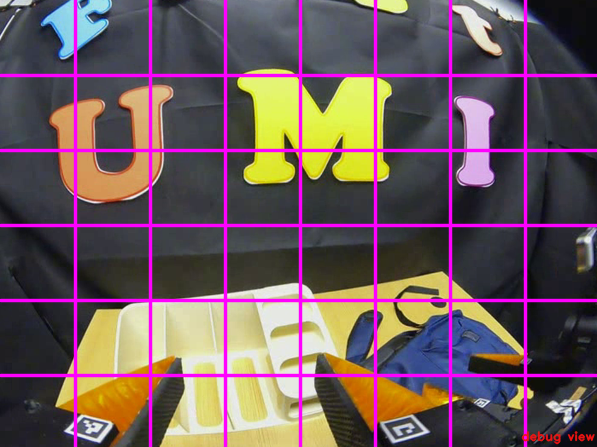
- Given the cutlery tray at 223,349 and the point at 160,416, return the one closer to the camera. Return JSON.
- {"result": "point at 160,416"}
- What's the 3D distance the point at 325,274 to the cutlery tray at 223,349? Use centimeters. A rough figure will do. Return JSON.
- {"result_cm": 35}
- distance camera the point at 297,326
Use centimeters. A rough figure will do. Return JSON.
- {"result_cm": 39}
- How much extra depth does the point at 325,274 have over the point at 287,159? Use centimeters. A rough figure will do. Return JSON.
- {"result_cm": 12}
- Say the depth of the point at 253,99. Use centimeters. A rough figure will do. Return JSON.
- {"result_cm": 52}
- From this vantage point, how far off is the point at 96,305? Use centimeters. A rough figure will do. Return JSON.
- {"result_cm": 58}
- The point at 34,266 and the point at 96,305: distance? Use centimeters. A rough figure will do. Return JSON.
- {"result_cm": 24}
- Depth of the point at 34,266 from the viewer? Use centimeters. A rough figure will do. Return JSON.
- {"result_cm": 47}
